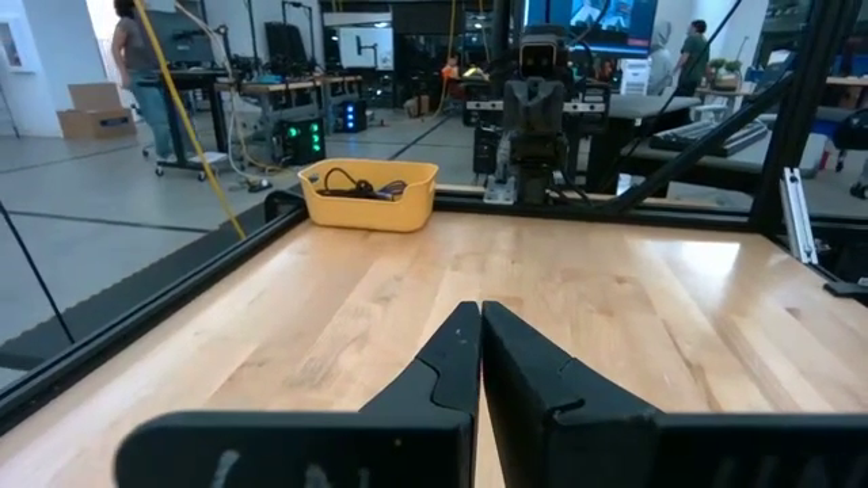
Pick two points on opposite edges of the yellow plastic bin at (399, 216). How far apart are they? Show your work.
Actual size ~ 19.5 cm
Edges: (303, 190), (433, 198)
Size in the image = sqrt((433 - 303)**2 + (198 - 190)**2) = 130 px
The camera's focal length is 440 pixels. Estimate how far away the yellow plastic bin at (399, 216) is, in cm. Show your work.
Distance from the camera = focal length * actual size / size in the image = 440 * 19.5 / 130 = 66.0 cm
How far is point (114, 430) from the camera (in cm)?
29.9
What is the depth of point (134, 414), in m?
0.314
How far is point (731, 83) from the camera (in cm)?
495.9
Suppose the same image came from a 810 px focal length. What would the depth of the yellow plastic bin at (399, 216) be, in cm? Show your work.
Distance from the camera = focal length * actual size / size in the image = 810 * 19.5 / 130 = 121.5 cm
